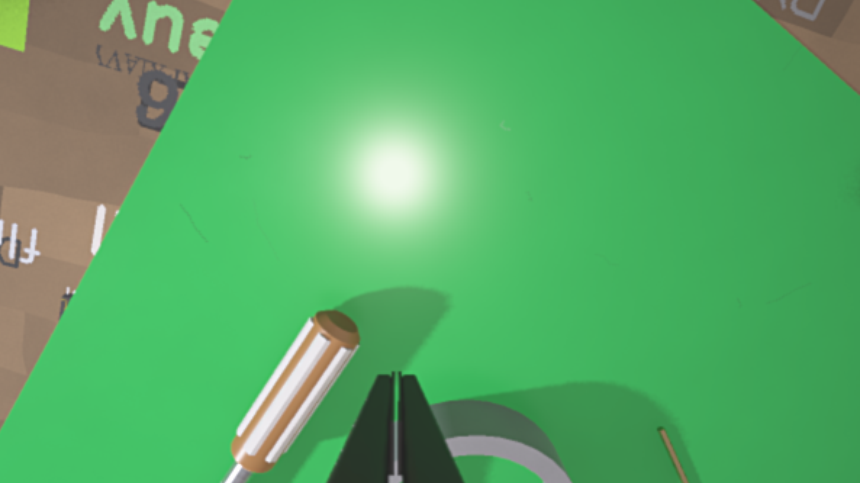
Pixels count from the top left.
Straight-line range from the fingertips to the driver bit at (676, 464): one hundred seventy millimetres.
Seen from the gripper's frame, the fingertips reach the screwdriver at (287, 401) by moving forty-one millimetres left, thirty-eight millimetres down and fifty-three millimetres forward.
The planar move that aligns the end effector with the point at (672, 38) is ninety-five millimetres right and eighty-nine millimetres up.
